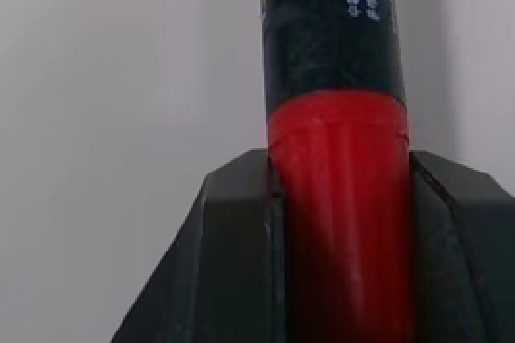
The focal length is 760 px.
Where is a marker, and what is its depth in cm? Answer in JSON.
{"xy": [336, 116], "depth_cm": 8.7}
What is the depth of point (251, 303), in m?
0.066
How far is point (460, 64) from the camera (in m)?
0.117
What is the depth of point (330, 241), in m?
0.082
